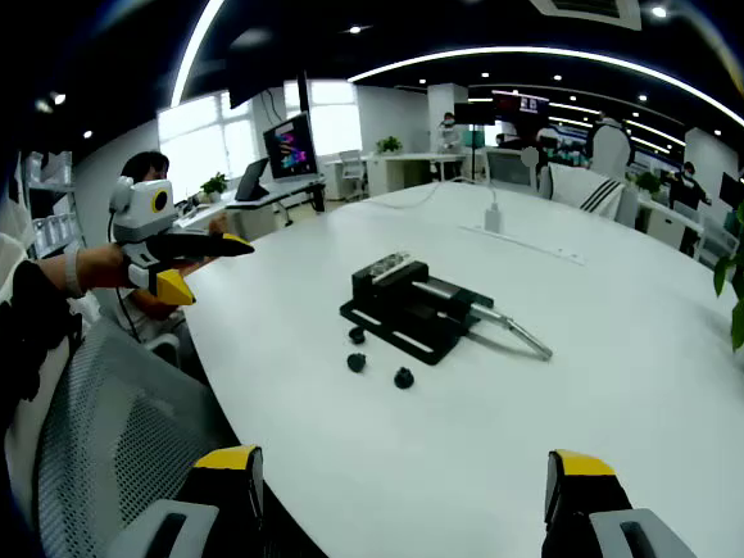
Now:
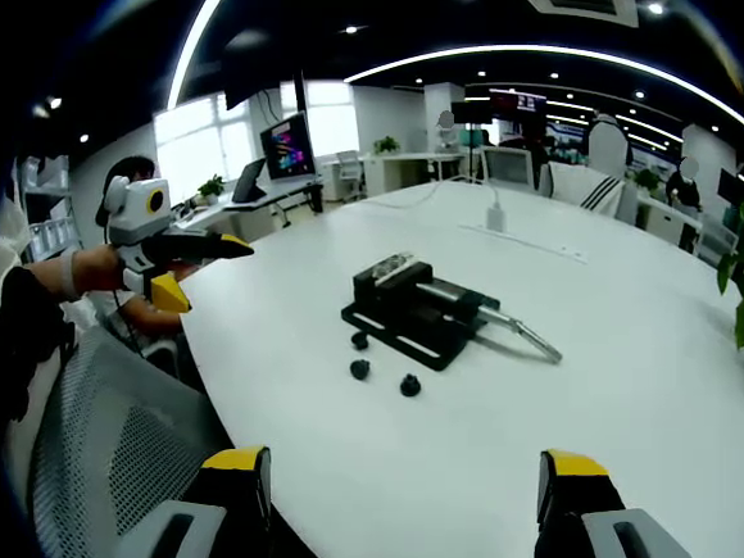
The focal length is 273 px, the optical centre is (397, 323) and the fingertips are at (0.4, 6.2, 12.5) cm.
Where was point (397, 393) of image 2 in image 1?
[392, 386]
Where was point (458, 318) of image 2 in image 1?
[451, 315]
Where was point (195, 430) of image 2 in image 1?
[198, 420]
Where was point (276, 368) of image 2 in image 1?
[276, 363]
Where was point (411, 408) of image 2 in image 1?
[406, 403]
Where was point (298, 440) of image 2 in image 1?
[295, 432]
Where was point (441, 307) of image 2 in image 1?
[435, 304]
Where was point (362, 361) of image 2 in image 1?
[359, 354]
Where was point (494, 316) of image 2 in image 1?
[486, 313]
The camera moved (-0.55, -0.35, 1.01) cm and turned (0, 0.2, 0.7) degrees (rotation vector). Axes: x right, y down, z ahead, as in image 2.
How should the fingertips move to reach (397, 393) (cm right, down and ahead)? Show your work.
In image 1: (392, 386)
Lens distortion: small
With the camera's turn undone = (392, 386) rotated by (0, -0.2, -0.7) degrees = (392, 386)
Parallax in y = 386 - 393 = -7 px, too small to triangulate
Estimated depth: about 23.5 cm
Right of the camera = (x - centre x) * depth / focal length = (397 - 397) * 23.5 / 273 = 0.0 cm
Down from the camera = (y - centre y) * depth / focal length = (393 - 323) * 23.5 / 273 = 6.0 cm
From the fingertips = (right, down, depth) - fingertips = (0.0, 6.0, 23.5) - (0.4, 6.2, 12.5) = (-0.4, -0.2, 11.0) cm
Would closing now pinch that exact spot? no
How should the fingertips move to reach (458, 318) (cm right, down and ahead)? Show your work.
In image 1: (451, 315)
Lens distortion: small
With the camera's turn undone = (451, 315) rotated by (0, -0.2, -0.7) degrees = (450, 314)
Parallax in x = 450 - 458 = -8 px, too small to triangulate
Estimated depth: about 27.0 cm
Right of the camera: about 6.2 cm
Down from the camera: about -0.5 cm
From the fingertips = (right, down, depth) - fingertips = (6.2, -0.5, 27.0) - (0.4, 6.2, 12.5) = (5.8, -6.7, 14.5) cm
Would closing now pinch that exact spot? no
